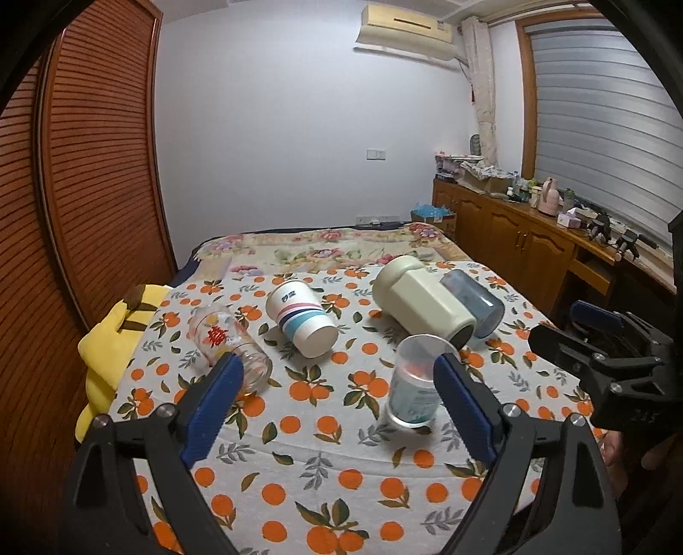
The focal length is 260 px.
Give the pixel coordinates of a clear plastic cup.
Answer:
(413, 380)

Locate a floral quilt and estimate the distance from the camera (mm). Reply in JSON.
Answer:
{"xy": [325, 248], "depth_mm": 1306}

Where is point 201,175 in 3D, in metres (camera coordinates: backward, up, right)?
(-1.849, 0.906, -1.163)

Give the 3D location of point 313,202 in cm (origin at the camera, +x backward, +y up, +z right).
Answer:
(-219.6, 70.6, -22.8)

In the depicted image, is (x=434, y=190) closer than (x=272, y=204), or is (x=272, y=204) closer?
(x=272, y=204)

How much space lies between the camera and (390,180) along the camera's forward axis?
7.328 ft

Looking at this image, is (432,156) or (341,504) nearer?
(341,504)

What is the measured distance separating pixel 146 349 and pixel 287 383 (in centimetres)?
22.4

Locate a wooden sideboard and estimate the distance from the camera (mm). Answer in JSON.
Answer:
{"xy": [534, 243], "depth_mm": 1247}

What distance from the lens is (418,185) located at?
7.568 feet

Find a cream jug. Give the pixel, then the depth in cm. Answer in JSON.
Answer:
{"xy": [421, 305], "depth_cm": 30.5}

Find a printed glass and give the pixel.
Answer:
[229,342]

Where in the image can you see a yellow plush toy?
(109,342)

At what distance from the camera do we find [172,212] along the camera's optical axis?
192.8 centimetres

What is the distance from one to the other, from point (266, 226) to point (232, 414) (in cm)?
214.1

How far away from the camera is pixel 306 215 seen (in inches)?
88.27

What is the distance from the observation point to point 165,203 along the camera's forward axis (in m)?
1.871

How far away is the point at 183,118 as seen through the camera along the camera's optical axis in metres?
1.557

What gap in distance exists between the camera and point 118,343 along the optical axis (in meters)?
0.394

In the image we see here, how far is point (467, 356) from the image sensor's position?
31.3 centimetres

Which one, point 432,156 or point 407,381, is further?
point 432,156

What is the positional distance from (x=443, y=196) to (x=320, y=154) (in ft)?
3.767

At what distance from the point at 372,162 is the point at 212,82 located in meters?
1.580
